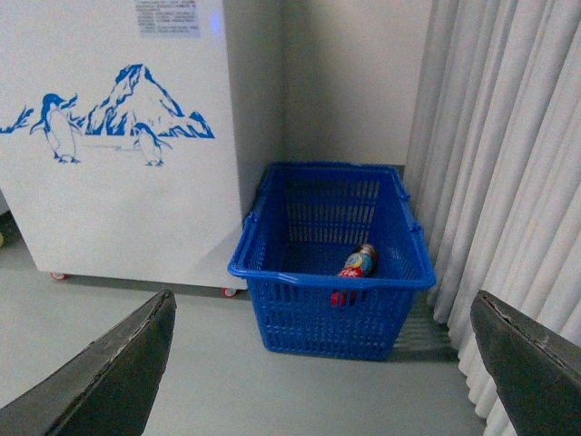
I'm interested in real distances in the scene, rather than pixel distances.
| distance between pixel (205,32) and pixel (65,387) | 23.6 inches |
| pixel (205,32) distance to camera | 22.0 inches |
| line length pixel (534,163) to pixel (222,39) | 19.0 inches |
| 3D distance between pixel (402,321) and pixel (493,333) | 23.9 inches |
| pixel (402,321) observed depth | 25.9 inches |
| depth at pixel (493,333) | 3.5 inches |
